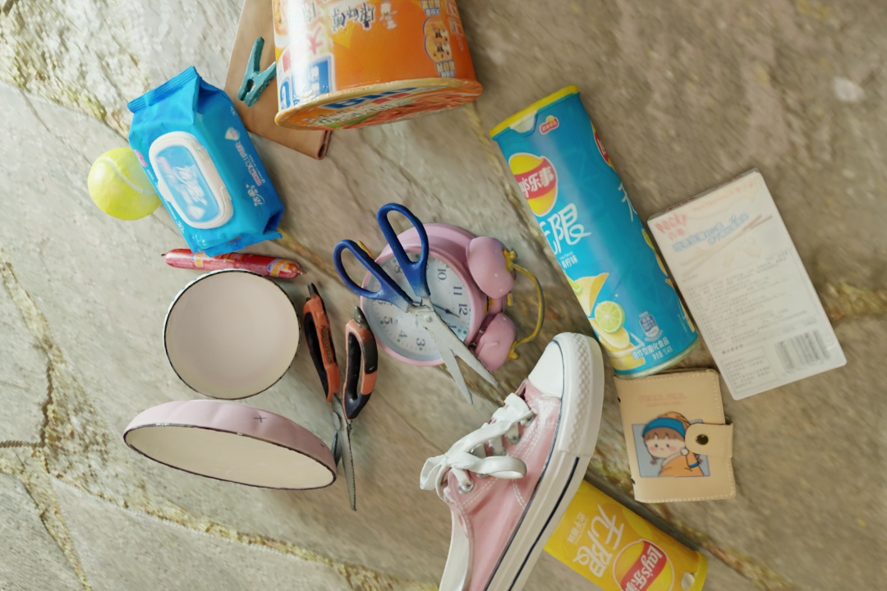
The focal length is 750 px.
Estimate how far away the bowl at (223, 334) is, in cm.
68.3
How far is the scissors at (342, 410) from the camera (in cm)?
67.4
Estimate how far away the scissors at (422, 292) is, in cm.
58.5
